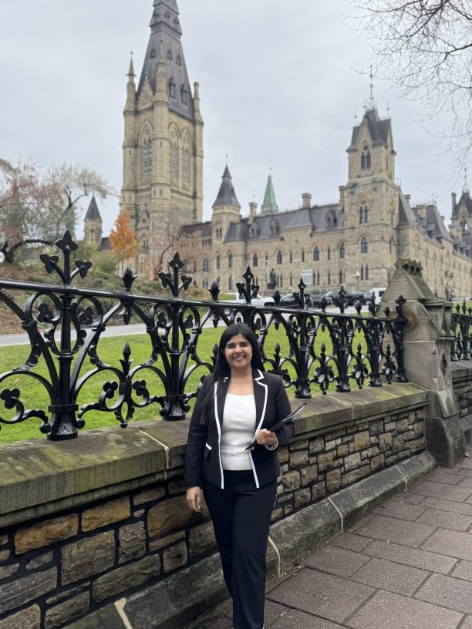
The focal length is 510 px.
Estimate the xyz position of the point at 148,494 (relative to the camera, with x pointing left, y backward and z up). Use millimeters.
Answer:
(512, -3021, -1059)

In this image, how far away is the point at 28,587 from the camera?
2.42 m

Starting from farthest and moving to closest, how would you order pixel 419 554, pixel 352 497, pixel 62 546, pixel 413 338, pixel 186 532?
pixel 413 338, pixel 352 497, pixel 419 554, pixel 186 532, pixel 62 546

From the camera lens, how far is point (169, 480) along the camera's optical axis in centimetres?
314

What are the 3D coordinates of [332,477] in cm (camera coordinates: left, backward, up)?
(-90, -471, -152)

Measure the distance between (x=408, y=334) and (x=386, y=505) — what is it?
8.17ft

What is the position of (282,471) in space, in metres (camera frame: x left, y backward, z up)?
(-0.37, -4.04, -1.25)

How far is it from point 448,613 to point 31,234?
118 ft

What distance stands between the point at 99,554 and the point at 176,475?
2.05 ft

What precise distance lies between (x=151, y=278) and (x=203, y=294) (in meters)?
14.9

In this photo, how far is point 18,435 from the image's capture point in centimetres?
457

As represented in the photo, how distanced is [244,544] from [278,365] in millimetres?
1830

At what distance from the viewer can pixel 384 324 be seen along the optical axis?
6540mm

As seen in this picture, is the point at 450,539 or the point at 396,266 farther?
the point at 396,266

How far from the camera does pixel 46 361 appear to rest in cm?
278

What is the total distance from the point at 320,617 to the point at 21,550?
1898mm

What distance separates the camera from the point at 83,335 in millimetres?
2997

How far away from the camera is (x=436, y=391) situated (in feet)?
21.6

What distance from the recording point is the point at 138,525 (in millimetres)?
2952

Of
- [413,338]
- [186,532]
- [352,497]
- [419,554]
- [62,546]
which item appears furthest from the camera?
[413,338]

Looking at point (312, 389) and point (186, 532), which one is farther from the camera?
point (312, 389)

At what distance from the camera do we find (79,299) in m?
2.97

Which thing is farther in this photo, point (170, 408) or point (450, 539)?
point (450, 539)
